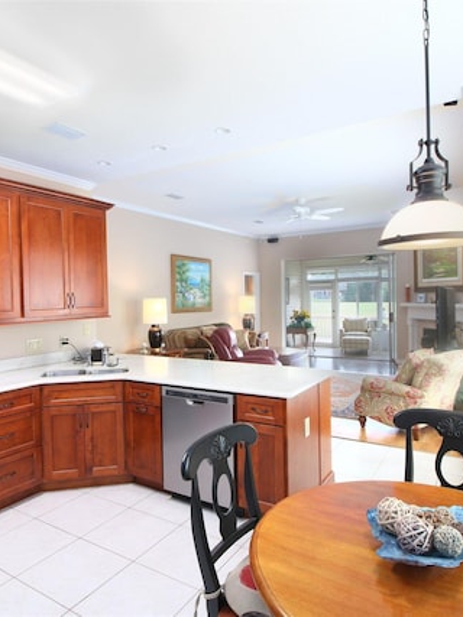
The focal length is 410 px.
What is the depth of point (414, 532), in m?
1.080
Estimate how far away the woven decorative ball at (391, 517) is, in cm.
114.8
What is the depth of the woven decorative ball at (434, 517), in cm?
117.1
